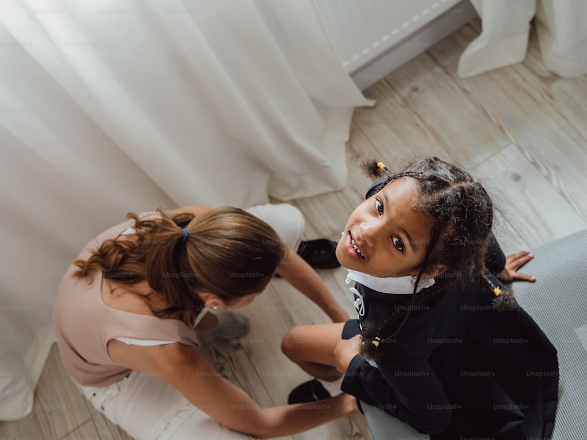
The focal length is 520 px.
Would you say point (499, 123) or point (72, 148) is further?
point (499, 123)

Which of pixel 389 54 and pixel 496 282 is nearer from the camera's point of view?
pixel 496 282

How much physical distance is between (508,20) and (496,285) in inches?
39.2

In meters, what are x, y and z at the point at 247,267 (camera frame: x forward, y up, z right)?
(0.97, -0.09, -0.09)

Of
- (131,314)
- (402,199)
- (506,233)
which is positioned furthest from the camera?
(506,233)

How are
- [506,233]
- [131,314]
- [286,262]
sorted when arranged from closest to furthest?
[131,314], [286,262], [506,233]

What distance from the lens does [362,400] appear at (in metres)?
1.09

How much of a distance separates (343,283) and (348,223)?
0.67 m

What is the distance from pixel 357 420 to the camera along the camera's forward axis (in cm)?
144

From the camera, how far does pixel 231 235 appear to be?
3.12 ft

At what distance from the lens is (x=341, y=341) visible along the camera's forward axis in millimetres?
1199

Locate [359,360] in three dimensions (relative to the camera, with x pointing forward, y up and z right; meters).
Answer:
(1.11, -0.30, 0.14)

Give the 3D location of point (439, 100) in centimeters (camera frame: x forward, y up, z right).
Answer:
(177, 40, 49)

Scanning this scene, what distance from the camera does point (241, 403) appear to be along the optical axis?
3.87ft

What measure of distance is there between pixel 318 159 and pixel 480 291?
706mm

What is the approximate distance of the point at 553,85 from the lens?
172cm

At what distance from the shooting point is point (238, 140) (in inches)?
60.1

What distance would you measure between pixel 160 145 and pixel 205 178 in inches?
8.9

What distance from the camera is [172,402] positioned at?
125 centimetres

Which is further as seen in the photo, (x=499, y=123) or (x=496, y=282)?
(x=499, y=123)

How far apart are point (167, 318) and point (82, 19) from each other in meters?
0.65

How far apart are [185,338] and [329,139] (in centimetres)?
90

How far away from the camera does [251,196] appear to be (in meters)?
1.68
